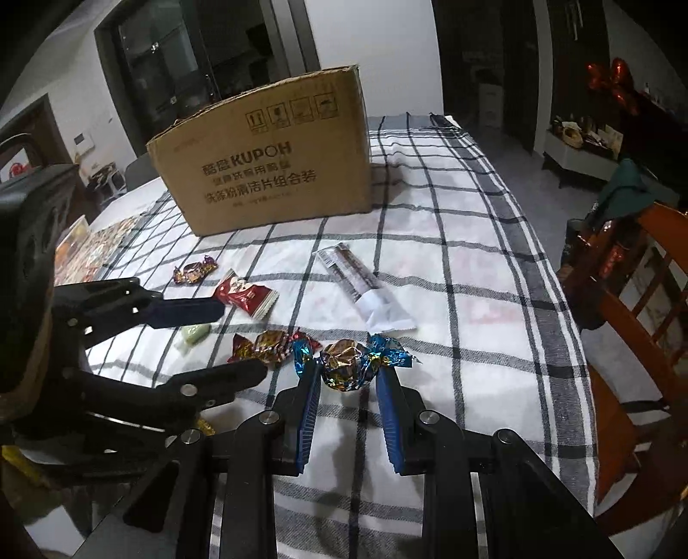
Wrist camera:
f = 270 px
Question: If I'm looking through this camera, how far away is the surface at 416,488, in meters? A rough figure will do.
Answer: I'd estimate 0.11 meters.

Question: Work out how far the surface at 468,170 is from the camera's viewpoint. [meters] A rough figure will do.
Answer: That's 0.30 meters.

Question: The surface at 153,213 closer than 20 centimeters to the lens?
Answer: nope

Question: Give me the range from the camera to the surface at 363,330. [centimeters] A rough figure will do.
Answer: It's roughly 18 centimeters from the lens.

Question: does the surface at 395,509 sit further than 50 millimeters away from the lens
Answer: yep

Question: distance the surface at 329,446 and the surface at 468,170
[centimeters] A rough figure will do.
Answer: My estimate is 35 centimeters.

